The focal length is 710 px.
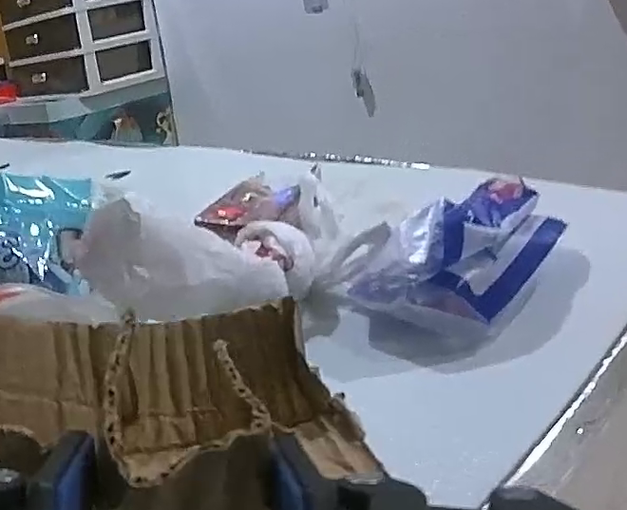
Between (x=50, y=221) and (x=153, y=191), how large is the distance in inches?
10.65

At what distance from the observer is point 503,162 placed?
110.7 centimetres

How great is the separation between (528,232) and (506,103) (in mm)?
788

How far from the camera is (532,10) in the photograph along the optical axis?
0.972 meters

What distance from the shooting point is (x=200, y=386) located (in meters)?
0.164

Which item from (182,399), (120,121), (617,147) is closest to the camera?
(182,399)

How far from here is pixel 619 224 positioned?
0.400 m

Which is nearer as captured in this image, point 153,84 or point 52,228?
point 52,228

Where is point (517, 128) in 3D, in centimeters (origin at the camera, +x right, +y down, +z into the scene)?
(32.3, -19.6, 106.9)

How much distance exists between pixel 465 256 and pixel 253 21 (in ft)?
3.812

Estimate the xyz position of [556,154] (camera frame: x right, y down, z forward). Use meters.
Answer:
(0.376, -0.153, 1.036)

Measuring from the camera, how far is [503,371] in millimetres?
277

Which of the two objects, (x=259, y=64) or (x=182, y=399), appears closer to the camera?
(x=182, y=399)

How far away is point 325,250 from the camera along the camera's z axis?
35.6 cm

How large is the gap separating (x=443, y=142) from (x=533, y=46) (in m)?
0.245

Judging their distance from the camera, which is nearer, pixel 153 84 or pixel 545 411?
pixel 545 411

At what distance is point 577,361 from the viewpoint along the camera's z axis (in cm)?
27.5

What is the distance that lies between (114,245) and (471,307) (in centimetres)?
15.4

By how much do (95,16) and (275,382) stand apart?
4.733 feet

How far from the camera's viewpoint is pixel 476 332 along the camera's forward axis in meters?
0.304

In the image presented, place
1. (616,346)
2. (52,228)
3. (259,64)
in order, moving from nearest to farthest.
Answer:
1. (616,346)
2. (52,228)
3. (259,64)

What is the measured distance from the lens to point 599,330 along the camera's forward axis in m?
0.294

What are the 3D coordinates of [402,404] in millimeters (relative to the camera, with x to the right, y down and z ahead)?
(35, 57, 267)
